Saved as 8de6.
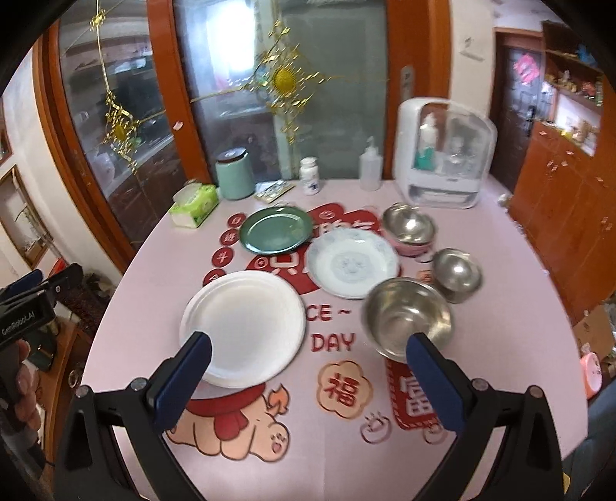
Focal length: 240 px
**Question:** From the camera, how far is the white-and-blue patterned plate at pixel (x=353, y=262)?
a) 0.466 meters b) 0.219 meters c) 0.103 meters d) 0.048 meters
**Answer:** a) 0.466 meters

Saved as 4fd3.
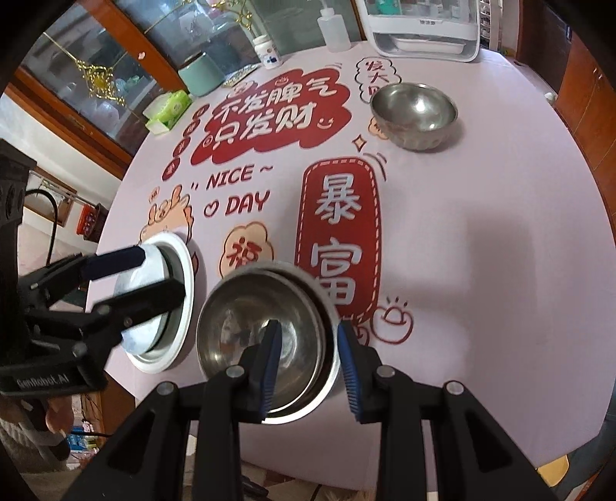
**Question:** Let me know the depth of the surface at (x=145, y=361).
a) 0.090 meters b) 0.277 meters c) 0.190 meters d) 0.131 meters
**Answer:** b) 0.277 meters

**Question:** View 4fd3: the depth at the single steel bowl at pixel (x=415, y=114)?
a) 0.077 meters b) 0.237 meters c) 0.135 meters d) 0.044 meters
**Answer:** b) 0.237 meters

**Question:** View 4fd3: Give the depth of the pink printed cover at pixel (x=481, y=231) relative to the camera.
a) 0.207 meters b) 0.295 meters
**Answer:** a) 0.207 meters

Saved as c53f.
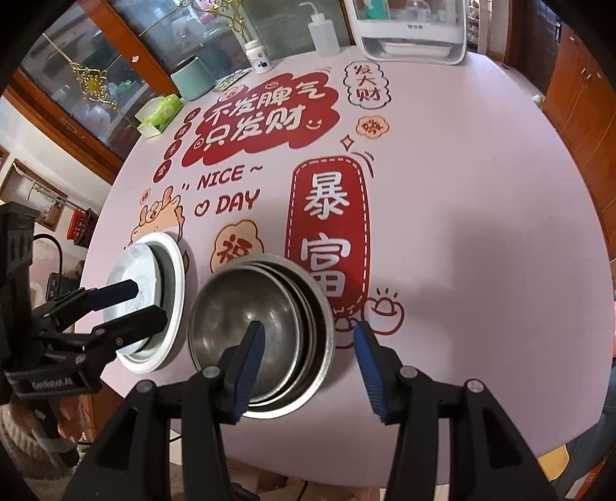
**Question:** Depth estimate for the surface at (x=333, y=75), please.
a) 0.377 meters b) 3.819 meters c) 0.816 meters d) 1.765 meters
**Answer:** a) 0.377 meters

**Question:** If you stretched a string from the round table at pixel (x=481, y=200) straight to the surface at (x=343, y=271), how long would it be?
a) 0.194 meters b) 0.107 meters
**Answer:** a) 0.194 meters

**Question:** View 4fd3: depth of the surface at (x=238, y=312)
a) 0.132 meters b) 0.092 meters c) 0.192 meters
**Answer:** c) 0.192 meters

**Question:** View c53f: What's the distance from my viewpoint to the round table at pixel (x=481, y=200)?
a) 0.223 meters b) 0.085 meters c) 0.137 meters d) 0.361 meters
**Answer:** a) 0.223 meters

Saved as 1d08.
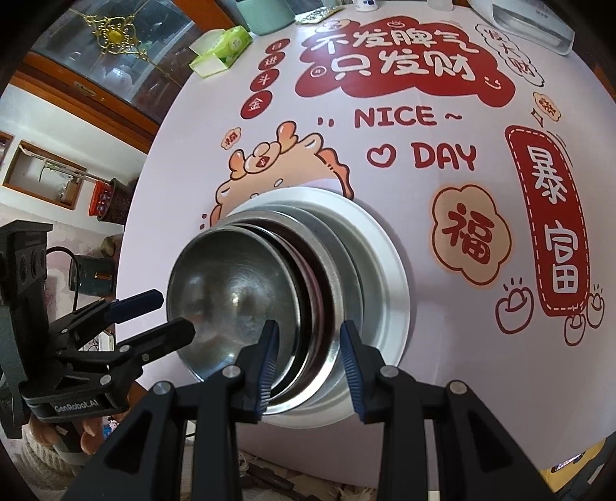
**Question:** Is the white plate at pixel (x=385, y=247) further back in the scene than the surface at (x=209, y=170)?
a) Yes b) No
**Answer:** b) No

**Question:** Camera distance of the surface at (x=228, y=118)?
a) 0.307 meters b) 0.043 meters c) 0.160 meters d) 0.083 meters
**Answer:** a) 0.307 meters

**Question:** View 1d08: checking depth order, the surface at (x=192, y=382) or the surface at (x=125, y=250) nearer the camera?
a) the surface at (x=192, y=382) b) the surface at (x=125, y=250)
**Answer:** a) the surface at (x=192, y=382)

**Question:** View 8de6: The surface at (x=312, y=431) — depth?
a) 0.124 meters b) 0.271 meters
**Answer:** b) 0.271 meters

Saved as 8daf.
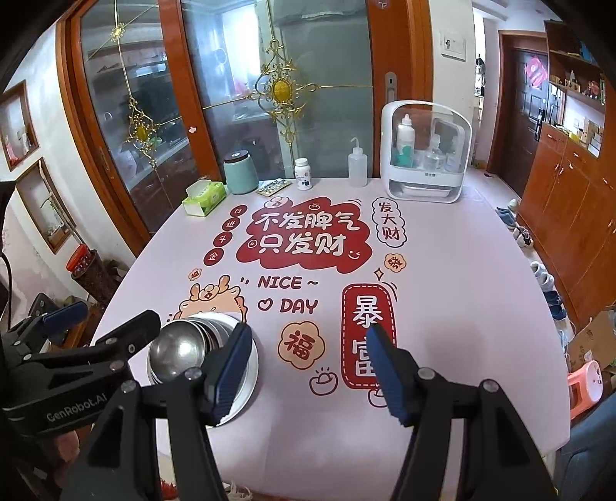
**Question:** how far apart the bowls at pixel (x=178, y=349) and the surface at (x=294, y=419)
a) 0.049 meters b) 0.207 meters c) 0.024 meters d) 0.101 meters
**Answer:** b) 0.207 meters

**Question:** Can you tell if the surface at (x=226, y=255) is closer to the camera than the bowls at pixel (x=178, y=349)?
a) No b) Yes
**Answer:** a) No

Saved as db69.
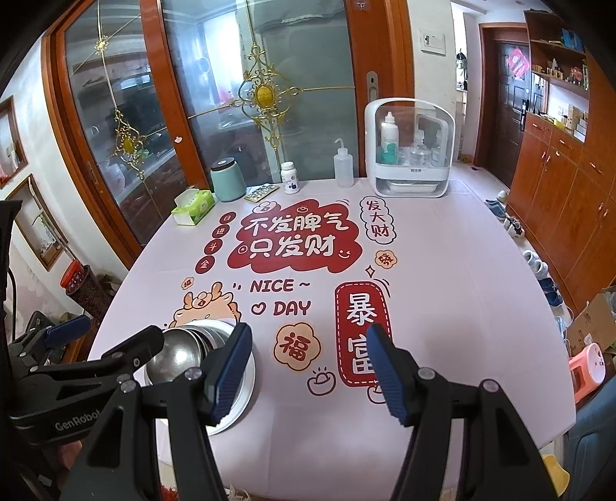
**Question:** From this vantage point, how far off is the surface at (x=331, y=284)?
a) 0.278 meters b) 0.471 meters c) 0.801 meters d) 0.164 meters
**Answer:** b) 0.471 meters

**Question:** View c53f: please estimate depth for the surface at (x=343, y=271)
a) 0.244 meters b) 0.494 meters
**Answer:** a) 0.244 meters

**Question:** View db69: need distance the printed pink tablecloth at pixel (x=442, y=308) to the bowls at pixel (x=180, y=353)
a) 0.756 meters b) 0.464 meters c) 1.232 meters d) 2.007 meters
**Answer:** b) 0.464 meters

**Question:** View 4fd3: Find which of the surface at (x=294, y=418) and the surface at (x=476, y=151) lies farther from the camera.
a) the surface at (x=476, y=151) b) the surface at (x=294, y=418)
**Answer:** a) the surface at (x=476, y=151)

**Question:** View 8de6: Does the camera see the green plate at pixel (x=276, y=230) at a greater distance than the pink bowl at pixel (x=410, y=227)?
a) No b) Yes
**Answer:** b) Yes

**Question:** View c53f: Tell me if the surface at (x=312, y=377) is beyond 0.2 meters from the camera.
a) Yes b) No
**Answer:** b) No

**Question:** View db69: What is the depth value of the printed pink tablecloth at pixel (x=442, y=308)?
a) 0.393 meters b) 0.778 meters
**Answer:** a) 0.393 meters

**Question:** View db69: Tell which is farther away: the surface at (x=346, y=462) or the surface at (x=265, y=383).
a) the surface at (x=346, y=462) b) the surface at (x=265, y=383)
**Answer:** b) the surface at (x=265, y=383)

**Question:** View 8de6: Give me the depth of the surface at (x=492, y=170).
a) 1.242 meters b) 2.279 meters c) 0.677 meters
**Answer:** b) 2.279 meters

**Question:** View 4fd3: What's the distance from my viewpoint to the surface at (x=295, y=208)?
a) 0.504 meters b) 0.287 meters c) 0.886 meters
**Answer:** b) 0.287 meters

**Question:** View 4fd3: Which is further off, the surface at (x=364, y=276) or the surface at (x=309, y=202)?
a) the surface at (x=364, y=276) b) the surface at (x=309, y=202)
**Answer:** b) the surface at (x=309, y=202)

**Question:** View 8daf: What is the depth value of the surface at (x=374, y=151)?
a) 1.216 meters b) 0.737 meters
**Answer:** b) 0.737 meters

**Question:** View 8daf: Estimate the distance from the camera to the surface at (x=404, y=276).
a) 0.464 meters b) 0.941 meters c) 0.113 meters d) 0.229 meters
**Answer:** a) 0.464 meters

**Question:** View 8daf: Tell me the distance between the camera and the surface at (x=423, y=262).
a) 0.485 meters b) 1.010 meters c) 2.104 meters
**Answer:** a) 0.485 meters

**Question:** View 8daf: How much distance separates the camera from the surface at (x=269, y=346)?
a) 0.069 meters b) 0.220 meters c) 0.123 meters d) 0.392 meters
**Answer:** d) 0.392 meters

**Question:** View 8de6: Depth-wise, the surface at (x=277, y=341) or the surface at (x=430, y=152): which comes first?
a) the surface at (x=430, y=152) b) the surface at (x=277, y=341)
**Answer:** b) the surface at (x=277, y=341)

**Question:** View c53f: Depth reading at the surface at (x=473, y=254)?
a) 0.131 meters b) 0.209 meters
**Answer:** b) 0.209 meters

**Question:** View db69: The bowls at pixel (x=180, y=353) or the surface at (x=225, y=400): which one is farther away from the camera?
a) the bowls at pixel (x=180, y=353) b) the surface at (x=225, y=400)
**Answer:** a) the bowls at pixel (x=180, y=353)

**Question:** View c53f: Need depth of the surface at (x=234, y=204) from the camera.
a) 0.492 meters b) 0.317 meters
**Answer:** b) 0.317 meters

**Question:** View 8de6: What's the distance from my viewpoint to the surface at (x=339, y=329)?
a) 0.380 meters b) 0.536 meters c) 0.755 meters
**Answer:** a) 0.380 meters

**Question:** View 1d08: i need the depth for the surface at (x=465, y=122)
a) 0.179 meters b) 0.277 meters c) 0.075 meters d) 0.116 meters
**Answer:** a) 0.179 meters

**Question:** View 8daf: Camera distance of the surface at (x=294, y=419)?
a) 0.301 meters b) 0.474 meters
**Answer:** a) 0.301 meters

